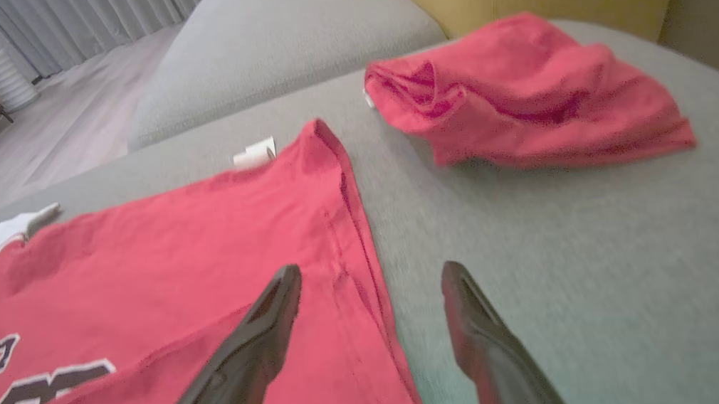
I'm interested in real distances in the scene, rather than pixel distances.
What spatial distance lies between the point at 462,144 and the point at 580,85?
6.9 centimetres

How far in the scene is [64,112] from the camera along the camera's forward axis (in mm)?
2208

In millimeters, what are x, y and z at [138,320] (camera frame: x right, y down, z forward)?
(-125, 67, 191)

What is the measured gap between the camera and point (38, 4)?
3.040 metres

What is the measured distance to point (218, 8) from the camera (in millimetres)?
969

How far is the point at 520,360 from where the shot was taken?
6.8 cm

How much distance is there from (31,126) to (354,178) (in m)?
2.836

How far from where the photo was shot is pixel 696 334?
127 millimetres

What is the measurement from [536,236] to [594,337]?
0.055 m

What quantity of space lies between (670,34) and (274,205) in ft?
2.173

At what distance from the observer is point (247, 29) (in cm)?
68.1

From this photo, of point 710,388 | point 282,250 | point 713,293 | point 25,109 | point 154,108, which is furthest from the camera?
point 25,109

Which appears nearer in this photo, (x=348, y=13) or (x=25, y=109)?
(x=348, y=13)

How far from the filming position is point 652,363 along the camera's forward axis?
124 millimetres

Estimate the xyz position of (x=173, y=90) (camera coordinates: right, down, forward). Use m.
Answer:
(-0.300, -0.178, 0.591)

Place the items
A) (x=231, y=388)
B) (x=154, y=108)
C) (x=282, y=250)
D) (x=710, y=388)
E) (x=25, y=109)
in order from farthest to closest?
1. (x=25, y=109)
2. (x=154, y=108)
3. (x=282, y=250)
4. (x=710, y=388)
5. (x=231, y=388)

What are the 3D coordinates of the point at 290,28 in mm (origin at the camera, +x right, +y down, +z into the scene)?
(-114, -288, 621)

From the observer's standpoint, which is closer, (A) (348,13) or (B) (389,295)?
(B) (389,295)

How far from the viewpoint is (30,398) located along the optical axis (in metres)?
0.172

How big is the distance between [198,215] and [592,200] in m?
0.242

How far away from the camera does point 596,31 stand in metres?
0.366

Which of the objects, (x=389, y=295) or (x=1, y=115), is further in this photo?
(x=1, y=115)

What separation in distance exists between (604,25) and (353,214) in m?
0.541
